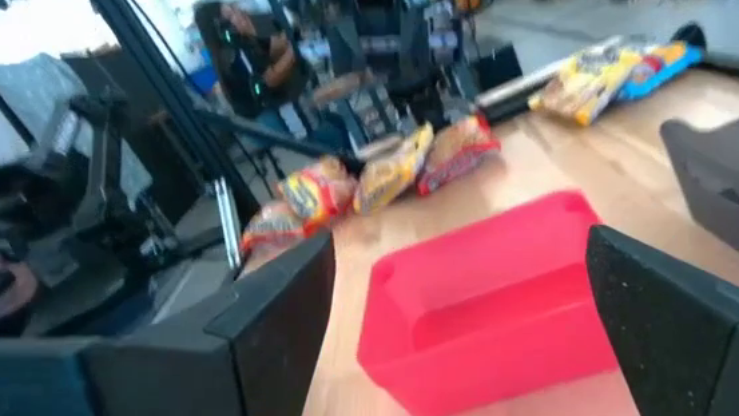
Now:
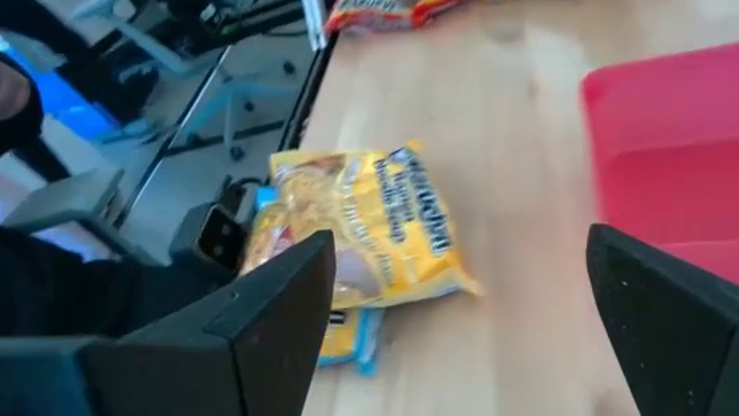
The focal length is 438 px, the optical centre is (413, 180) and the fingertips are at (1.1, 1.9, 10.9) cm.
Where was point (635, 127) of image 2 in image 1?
[424, 292]
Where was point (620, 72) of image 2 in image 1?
[405, 253]
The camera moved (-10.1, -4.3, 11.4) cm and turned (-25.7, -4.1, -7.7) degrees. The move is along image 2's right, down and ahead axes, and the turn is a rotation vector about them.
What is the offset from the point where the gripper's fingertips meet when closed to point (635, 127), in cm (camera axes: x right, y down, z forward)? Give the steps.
Same point in image 1: (424, 292)
Lens distortion: small
Corrected for the turn = (424, 292) rotated by (25.7, 4.1, 7.7) degrees = (454, 95)
Shift in x = 454 - 635 = -181 px
Pixels from centre = 454 - 413 = 41 px
Depth = (focal length × move right - pixels from centre × move ahead) / shift = (438 × (-10.1) - 41 × 11.4) / (-181) = (-4423.8 - 467.4) / (-181) = -4891.2 / (-181) = 27.0 cm
Right of the camera = (x - centre x) × depth / focal length = (635 - 413) × 27.0 / 438 = 13.7 cm
Down from the camera = (y - centre y) × depth / focal length = (127 - 180) × 27.0 / 438 = -3.3 cm
Offset = (right, down, depth) - fingertips = (13.7, -3.3, 27.0) - (1.1, 1.9, 10.9) = (12.6, -5.2, 16.1) cm
Would closing now pinch that exact spot? no
